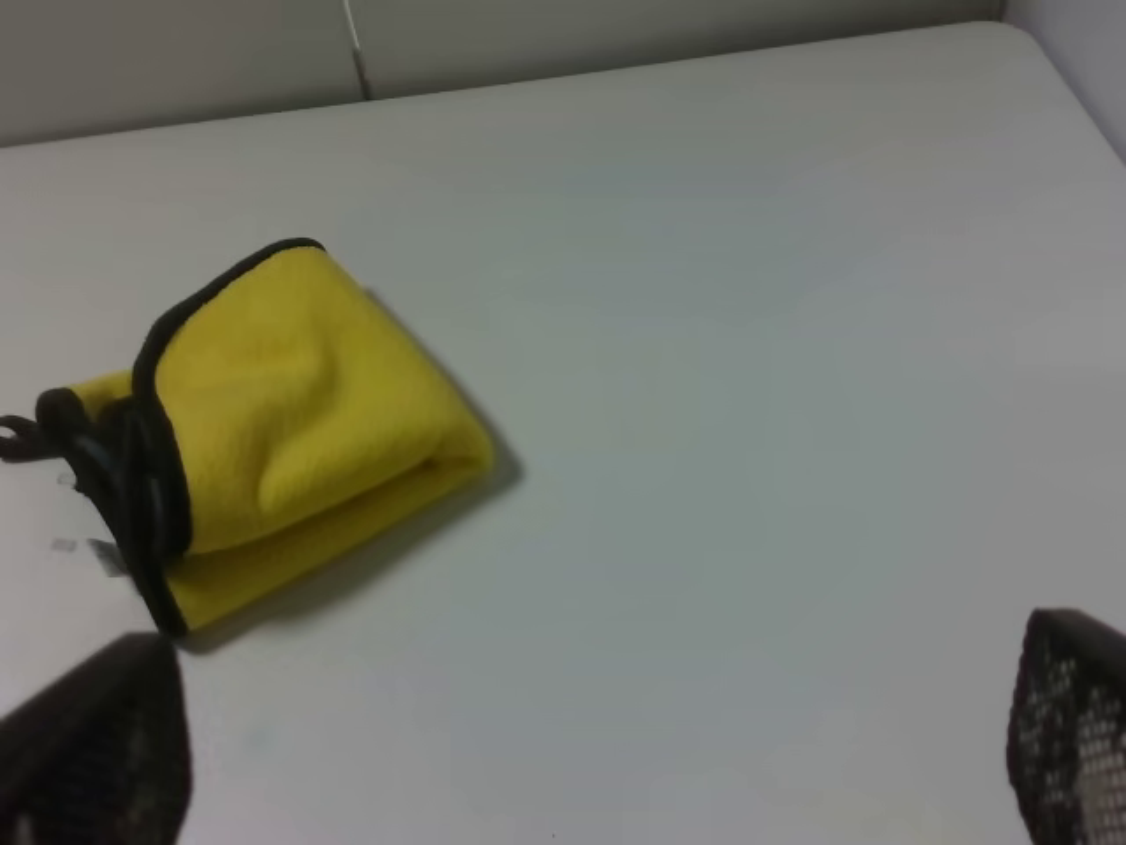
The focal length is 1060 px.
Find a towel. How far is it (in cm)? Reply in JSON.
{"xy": [291, 432], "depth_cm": 41.2}
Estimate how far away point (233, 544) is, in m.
0.39
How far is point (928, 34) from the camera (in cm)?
63.2
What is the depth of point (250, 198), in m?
0.59
